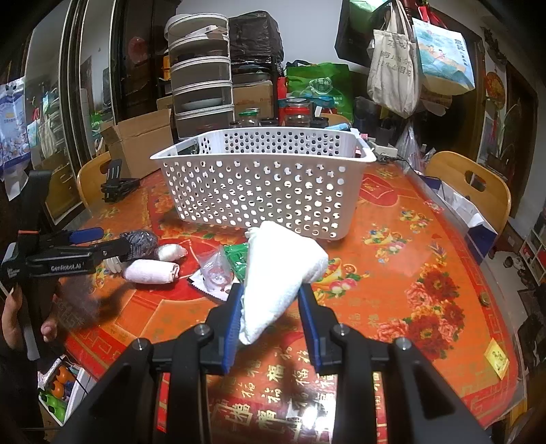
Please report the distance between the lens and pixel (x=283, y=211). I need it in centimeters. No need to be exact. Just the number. 26
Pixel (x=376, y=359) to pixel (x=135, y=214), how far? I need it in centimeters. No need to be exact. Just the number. 46
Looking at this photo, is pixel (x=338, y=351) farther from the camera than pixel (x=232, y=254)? no
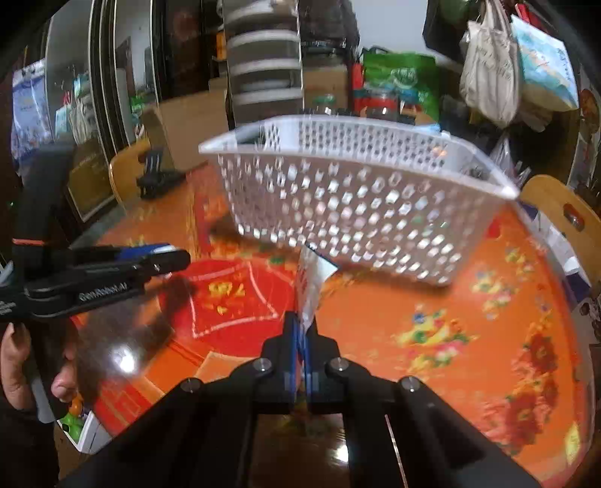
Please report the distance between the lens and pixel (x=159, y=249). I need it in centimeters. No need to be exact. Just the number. 17
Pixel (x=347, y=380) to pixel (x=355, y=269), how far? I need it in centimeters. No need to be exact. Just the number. 18
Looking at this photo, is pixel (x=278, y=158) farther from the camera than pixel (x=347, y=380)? yes
